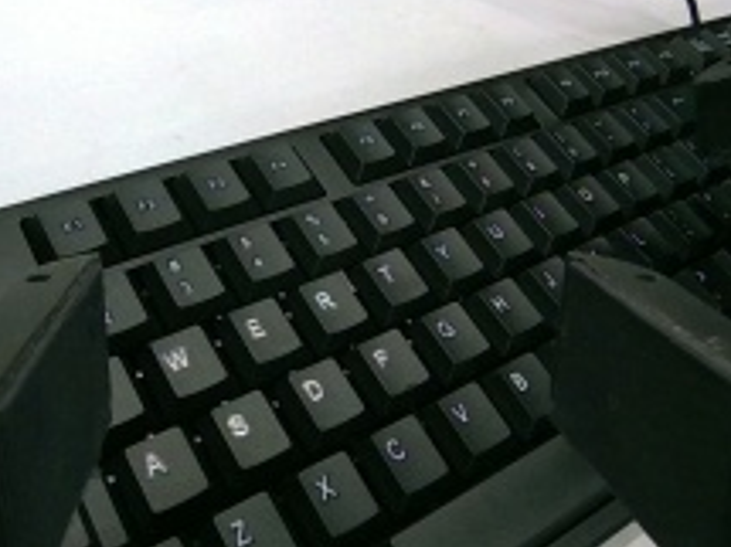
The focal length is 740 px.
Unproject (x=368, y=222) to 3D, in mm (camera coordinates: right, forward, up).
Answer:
(0, 190, 13)

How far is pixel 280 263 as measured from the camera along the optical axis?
173 millimetres

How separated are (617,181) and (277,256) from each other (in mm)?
114

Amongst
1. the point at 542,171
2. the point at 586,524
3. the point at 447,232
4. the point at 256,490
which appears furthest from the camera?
the point at 542,171

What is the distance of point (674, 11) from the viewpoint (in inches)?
13.91

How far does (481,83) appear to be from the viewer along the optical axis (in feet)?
0.802

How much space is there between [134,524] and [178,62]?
0.156 meters

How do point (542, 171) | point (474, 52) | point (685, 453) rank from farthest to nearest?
1. point (474, 52)
2. point (542, 171)
3. point (685, 453)

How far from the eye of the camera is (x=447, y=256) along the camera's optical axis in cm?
19.2

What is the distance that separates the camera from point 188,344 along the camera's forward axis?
15.5 centimetres

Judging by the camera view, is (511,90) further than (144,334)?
Yes

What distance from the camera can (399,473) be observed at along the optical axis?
0.155 meters

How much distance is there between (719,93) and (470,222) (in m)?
0.069

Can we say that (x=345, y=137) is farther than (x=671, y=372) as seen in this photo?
Yes

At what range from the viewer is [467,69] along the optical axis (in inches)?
11.12

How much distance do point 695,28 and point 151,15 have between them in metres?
0.215

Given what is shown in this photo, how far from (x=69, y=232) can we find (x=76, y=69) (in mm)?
86

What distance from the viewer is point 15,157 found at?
0.638 feet

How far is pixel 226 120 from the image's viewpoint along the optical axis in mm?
228

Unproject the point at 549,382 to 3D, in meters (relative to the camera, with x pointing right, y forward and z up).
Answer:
(0.042, 0.181, -0.025)

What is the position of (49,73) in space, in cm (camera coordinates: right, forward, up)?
(-9.8, 21.7, 6.2)

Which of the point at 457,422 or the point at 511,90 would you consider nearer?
the point at 457,422

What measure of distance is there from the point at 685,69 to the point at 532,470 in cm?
18.4
